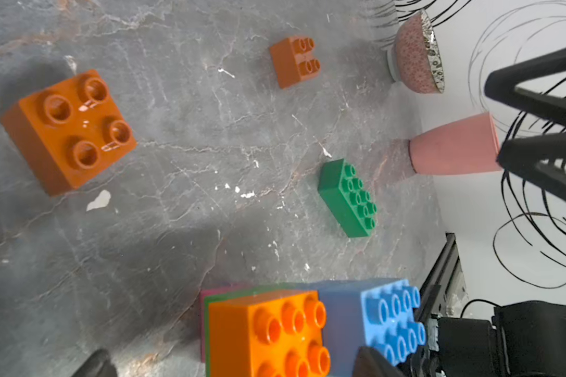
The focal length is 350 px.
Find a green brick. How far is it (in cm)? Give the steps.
Position in the image: (346, 196)
Edges: (326, 163), (368, 235)
Size in pixels = sqrt((368 - 326)^2 + (235 - 163)^2) = 83 px
Real size: about 7.0 cm
Depth = focal length * real size / size in pixels = 350 * 7.0 / 83 = 29.5 cm
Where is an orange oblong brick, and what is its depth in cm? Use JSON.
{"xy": [269, 352], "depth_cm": 11.8}
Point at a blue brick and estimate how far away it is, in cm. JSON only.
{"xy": [369, 306], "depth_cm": 14.2}
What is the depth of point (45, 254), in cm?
12.4
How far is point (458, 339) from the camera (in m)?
0.39
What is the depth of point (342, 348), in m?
0.14
